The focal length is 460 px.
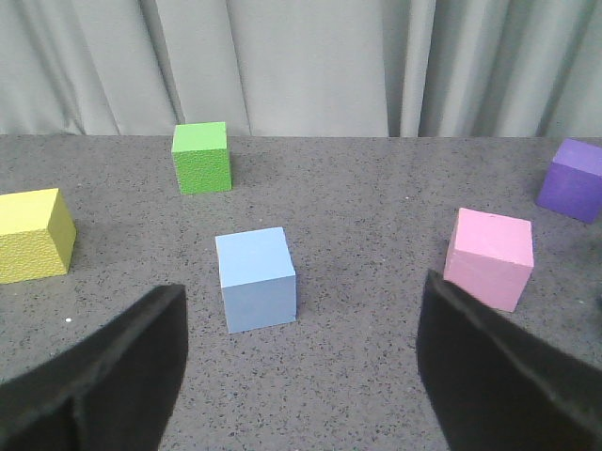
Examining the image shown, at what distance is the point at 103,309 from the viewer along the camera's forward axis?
16.52 inches

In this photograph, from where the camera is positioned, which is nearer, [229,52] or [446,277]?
[446,277]

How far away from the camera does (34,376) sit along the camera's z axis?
0.069 meters

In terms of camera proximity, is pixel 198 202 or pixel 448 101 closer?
pixel 198 202

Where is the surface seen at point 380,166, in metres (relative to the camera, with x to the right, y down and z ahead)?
(0.101, -0.049, 0.594)

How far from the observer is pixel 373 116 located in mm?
638

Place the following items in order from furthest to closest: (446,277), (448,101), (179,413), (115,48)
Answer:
(448,101) → (115,48) → (446,277) → (179,413)

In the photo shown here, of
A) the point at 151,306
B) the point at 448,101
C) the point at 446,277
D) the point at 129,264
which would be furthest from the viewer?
the point at 448,101

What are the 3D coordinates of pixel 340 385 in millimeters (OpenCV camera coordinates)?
(30, 141, 360)

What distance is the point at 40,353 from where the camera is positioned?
1.261ft

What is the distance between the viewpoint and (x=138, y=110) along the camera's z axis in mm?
630

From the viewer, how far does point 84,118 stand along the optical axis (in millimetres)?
649

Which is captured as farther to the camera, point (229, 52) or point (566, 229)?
point (229, 52)

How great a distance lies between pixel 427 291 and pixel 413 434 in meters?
0.272

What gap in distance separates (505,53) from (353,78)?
0.207 metres

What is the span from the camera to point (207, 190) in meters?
0.551

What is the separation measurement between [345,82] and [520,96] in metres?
0.238

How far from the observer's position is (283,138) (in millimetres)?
651

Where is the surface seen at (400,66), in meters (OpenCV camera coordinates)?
(0.130, -0.183, 0.612)

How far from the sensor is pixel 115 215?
521 mm

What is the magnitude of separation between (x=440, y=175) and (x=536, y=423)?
20.95 inches

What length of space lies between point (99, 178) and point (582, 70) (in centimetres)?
64.9

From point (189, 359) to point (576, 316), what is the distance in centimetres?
33.6
